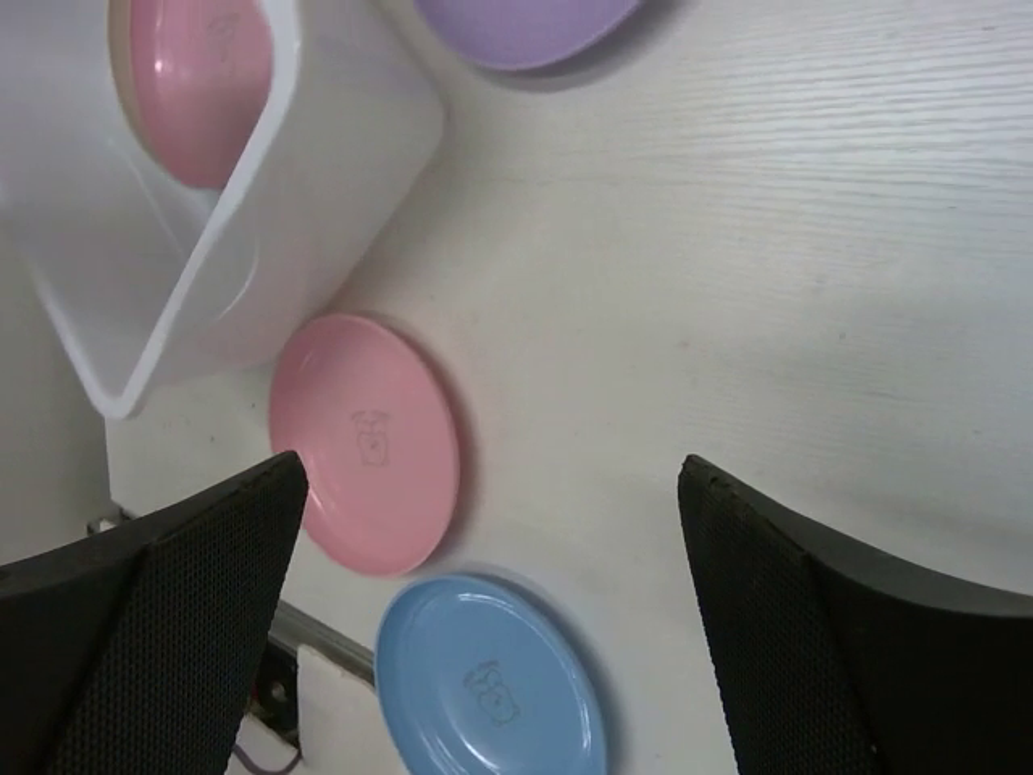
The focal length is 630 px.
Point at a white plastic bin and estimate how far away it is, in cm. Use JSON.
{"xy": [199, 275], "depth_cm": 34.3}
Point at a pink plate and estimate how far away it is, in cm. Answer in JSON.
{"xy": [360, 407], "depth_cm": 48.5}
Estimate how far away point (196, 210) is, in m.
0.550
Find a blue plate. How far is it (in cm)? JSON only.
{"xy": [486, 693], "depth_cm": 45.8}
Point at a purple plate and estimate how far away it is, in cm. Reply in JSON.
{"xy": [496, 33], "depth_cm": 36.6}
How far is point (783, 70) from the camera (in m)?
0.293
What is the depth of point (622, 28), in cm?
33.3
